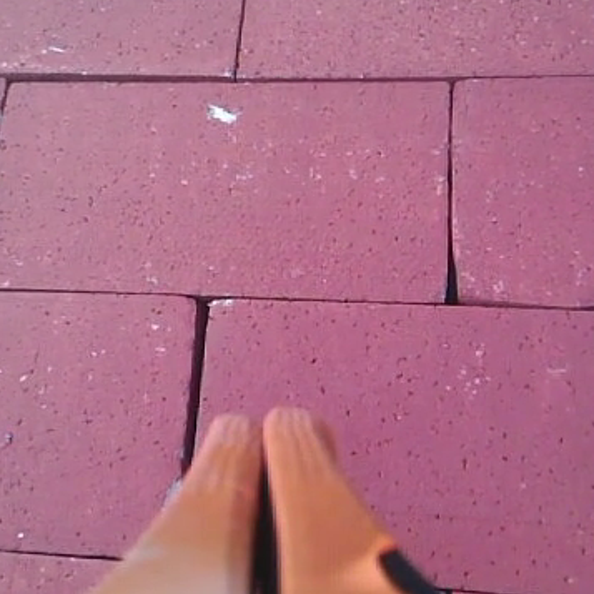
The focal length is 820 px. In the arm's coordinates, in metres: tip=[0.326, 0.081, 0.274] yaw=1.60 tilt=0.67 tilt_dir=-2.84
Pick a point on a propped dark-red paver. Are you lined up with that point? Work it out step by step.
Propped dark-red paver: pixel (544, 453)
Where the gripper would land if lowered straight down: (372, 491)
Offset right in the image ≈ 0.073 m
Offset up in the image ≈ 0.018 m
Image right, in the arm's axes = (cos(yaw), sin(yaw)) = (cos(1.60), sin(1.60)) = (-0.029, 1.000)
Image up, in the arm's axes = (-sin(yaw), cos(yaw)) = (-1.000, -0.029)
Move = offset right × image right + offset up × image up = 0.073 × (-0.029, 1.000) + 0.018 × (-1.000, -0.029) = (-0.020, 0.072) m
New position = tip + move = (0.326, 0.081) + (-0.020, 0.072) = (0.306, 0.153) m
Length of the move = √((-0.020)² + 0.072²) = 0.075 m
Lined up (within 0.02 m)? 0.075 ≥ 0.02, so no
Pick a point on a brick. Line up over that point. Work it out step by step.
Brick: pixel (212, 190)
Where the gripper would land if lowered straight down: (372, 491)
Offset right in the image ≈ -0.079 m
Offset up in the image ≈ 0.145 m
Image right, in the arm's axes = (cos(yaw), sin(yaw)) = (cos(1.60), sin(1.60)) = (-0.029, 1.000)
Image up, in the arm's axes = (-sin(yaw), cos(yaw)) = (-1.000, -0.029)
Move = offset right × image right + offset up × image up = -0.079 × (-0.029, 1.000) + 0.145 × (-1.000, -0.029) = (-0.143, -0.083) m
New position = tip + move = (0.326, 0.081) + (-0.143, -0.083) = (0.183, -0.002) m
Length of the move = √((-0.143)² + (-0.083)²) = 0.165 m
Lined up already (within 0.02 m)? 0.165 ≥ 0.02, so no
